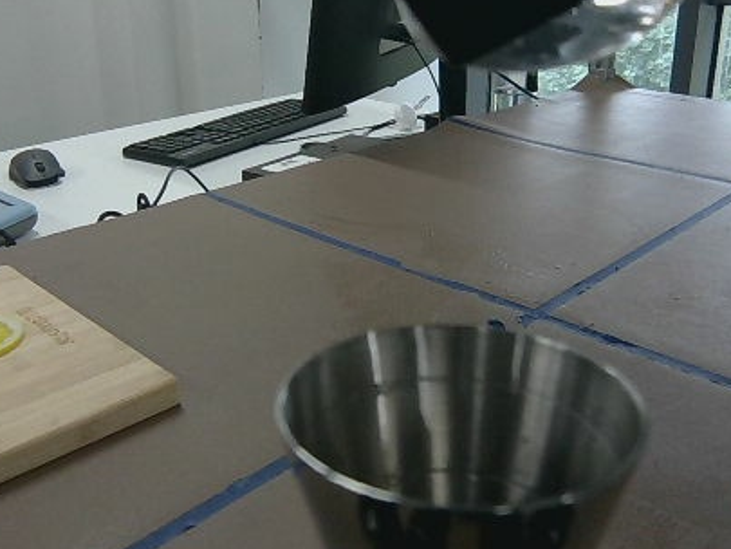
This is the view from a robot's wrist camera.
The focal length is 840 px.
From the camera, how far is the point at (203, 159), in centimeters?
131.4 cm
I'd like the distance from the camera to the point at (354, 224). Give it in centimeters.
76.8 cm
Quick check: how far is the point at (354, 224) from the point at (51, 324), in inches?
11.9 in
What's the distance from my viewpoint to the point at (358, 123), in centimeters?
151.8 cm
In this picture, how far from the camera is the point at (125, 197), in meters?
1.168 m
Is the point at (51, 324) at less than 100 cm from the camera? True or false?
true
